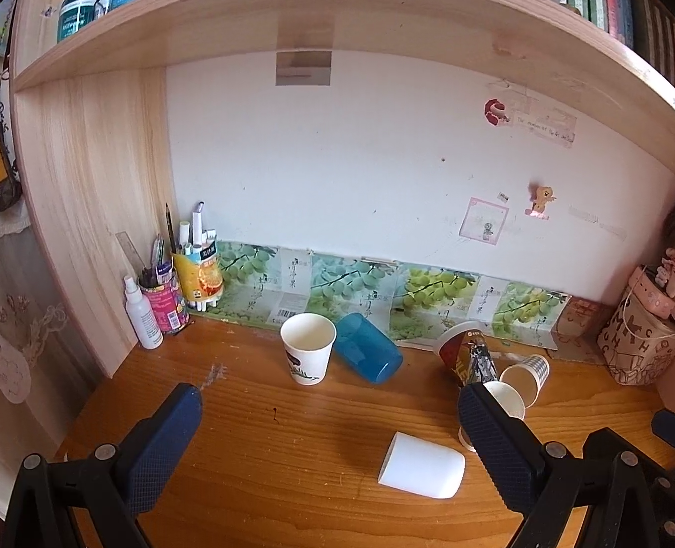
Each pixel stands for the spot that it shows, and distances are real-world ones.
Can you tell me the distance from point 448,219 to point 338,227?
184mm

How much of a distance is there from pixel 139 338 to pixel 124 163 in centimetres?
28.6

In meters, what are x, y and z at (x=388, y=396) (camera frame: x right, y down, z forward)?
(0.074, 0.174, 0.412)

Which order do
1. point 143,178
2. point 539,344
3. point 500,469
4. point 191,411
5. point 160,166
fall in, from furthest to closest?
point 539,344 → point 160,166 → point 143,178 → point 191,411 → point 500,469

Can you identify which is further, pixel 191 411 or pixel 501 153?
pixel 501 153

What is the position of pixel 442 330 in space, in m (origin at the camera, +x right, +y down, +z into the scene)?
(0.194, 0.101, 0.536)

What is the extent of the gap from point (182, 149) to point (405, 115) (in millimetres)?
377

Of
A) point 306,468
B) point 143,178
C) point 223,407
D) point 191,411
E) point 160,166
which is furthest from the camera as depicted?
point 160,166

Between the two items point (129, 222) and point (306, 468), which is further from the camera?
point (129, 222)

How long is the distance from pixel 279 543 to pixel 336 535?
62mm

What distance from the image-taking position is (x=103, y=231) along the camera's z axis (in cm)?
34.5

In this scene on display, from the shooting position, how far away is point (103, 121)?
29.2 cm

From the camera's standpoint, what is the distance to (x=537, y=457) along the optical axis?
59mm

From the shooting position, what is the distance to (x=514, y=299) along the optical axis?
0.52 metres

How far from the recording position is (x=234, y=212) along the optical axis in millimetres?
523

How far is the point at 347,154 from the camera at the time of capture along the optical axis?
1.464ft

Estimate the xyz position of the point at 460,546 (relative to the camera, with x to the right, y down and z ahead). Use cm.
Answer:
(14.5, 30.3, 22.3)

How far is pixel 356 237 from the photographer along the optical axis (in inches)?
20.34

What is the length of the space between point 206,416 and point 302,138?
1.404 ft

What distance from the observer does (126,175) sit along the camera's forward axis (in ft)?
1.21

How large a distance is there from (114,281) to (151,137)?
0.797ft

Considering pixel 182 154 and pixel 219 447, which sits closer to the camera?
pixel 219 447

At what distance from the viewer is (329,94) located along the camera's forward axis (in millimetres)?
398
